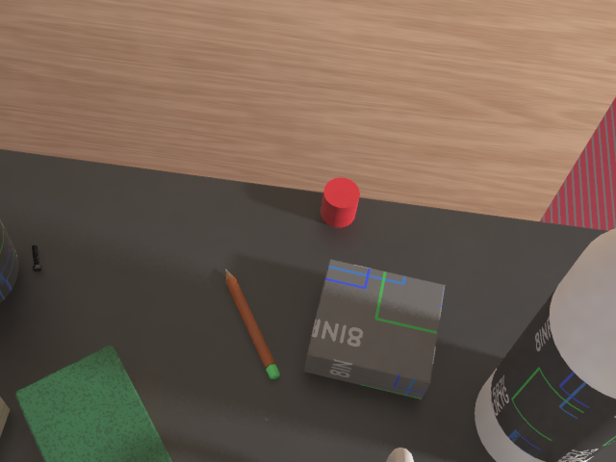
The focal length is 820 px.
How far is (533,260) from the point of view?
0.595 metres

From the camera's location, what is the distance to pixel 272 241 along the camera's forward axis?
588 mm

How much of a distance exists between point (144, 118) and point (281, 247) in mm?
370

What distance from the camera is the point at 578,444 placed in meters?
0.445

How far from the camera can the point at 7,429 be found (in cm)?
50.7

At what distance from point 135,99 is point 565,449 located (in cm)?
58.4

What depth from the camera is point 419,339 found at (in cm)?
52.3

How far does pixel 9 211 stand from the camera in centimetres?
58.6

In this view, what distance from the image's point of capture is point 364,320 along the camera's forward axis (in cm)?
52.7

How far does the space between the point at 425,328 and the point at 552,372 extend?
5.02 inches

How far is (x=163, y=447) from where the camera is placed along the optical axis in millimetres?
476

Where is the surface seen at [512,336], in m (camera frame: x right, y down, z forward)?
(0.140, 0.072, 0.564)

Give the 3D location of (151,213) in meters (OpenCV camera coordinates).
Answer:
(-0.114, -0.013, 0.593)

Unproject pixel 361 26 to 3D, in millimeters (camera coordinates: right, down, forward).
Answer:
(48, -184, 737)

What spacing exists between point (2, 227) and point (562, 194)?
111.4 cm

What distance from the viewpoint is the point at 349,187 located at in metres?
0.584
